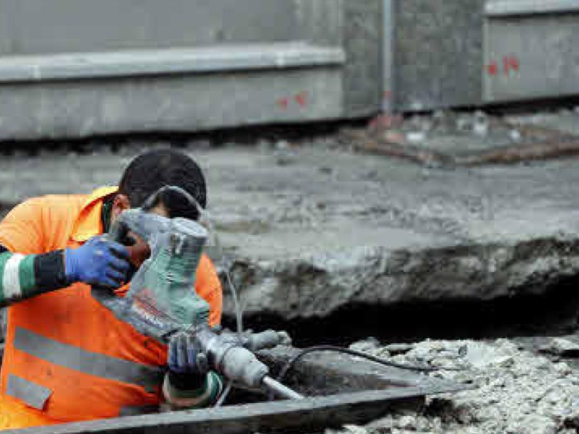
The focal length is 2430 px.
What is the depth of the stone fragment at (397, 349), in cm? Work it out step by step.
Edges: (384, 348), (414, 347)
Actual span: about 10.3 cm
Span in pixels = sqrt((414 - 384)^2 + (348 - 347)^2) = 30 px
Depth = focal length * actual span / span in pixels = 2430 * 10.3 / 30 = 834.3 cm
